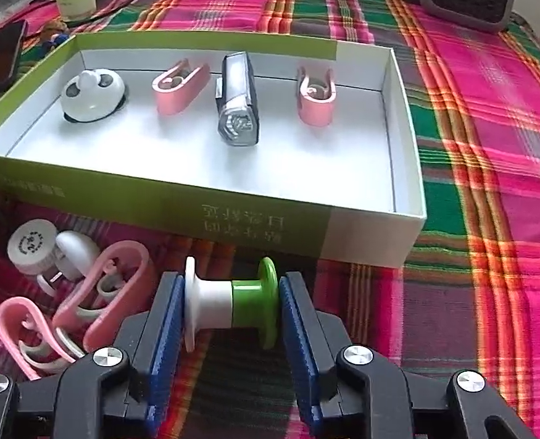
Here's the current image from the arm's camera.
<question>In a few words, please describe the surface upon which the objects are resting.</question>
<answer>A multicoloured plaid cloth.</answer>
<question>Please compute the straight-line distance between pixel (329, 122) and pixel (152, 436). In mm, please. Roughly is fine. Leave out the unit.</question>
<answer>196</answer>
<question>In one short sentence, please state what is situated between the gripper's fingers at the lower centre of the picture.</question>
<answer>It is a small spool-shaped object that is half white and half green.</answer>
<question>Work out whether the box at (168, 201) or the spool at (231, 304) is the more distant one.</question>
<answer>box</answer>
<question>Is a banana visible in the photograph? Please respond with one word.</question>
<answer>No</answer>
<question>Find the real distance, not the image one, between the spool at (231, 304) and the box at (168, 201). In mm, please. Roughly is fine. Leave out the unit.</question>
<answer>56</answer>
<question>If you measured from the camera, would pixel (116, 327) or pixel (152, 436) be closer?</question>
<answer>pixel (152, 436)</answer>
